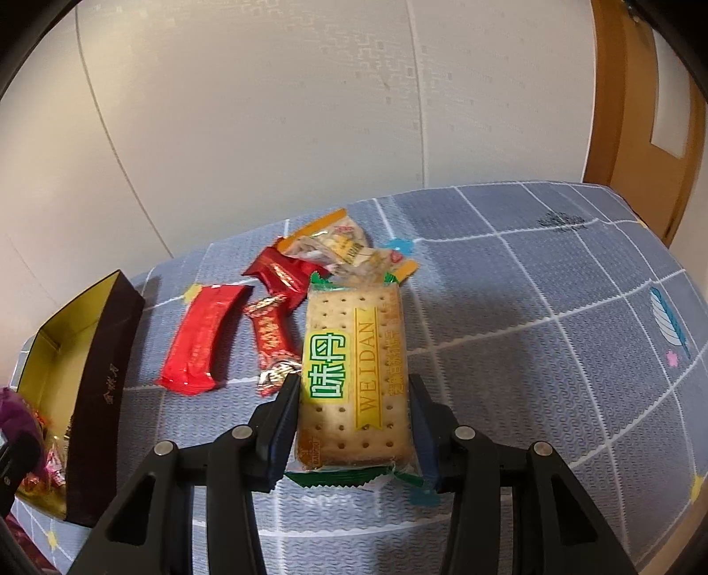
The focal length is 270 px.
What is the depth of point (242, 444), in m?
0.070
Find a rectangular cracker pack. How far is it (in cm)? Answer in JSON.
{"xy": [352, 418], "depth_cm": 10.3}
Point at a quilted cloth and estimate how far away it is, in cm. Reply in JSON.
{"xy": [554, 322], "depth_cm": 16.4}
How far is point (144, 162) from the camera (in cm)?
23.6
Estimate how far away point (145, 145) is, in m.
0.220
